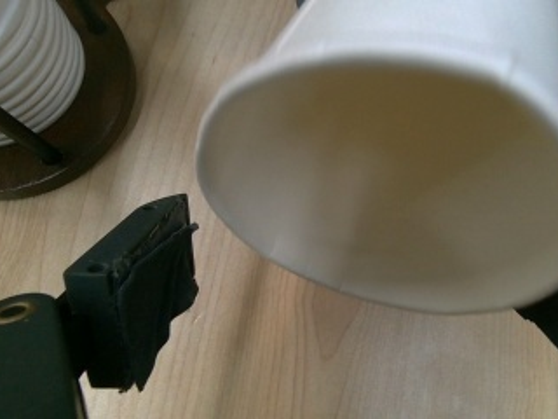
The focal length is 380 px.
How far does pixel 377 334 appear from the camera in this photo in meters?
0.164

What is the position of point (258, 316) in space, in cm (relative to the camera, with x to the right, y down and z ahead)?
(-0.8, 4.6, 16.3)

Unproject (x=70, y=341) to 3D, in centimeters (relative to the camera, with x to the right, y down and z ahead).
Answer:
(-3.6, 2.3, 6.8)

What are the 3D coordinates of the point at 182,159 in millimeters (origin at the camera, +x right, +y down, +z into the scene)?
(-44, -23, 178)

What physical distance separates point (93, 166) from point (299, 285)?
0.106 meters

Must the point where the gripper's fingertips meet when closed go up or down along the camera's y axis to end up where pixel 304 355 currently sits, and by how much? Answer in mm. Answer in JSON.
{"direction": "down", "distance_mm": 56}

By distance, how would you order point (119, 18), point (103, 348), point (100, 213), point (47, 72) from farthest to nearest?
point (119, 18) > point (100, 213) > point (47, 72) > point (103, 348)

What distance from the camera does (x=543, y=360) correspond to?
0.165m

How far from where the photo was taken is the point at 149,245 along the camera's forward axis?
0.252 feet

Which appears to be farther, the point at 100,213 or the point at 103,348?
the point at 100,213

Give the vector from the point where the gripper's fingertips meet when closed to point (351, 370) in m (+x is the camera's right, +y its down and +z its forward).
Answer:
(0.013, 0.063, 0.048)

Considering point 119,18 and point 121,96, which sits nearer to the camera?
point 121,96

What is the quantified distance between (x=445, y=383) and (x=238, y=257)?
0.106m

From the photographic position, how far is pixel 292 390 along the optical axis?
0.157m

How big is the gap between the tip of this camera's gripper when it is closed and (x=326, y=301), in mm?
65

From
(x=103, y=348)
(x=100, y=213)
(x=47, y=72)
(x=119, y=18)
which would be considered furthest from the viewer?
(x=119, y=18)

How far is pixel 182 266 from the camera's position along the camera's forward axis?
0.090 meters

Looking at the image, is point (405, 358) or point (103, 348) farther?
point (405, 358)

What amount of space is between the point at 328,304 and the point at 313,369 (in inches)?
1.09

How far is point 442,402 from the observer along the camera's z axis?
158mm

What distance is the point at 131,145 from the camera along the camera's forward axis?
7.01 inches

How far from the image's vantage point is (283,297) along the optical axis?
0.166m

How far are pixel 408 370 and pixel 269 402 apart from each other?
0.061 metres

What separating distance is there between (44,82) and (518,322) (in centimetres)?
22.6

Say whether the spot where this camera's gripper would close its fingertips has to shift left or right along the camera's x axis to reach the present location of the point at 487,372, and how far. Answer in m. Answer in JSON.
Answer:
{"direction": "right", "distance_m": 0.075}

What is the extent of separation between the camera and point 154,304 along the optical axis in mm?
79

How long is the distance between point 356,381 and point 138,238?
123 millimetres
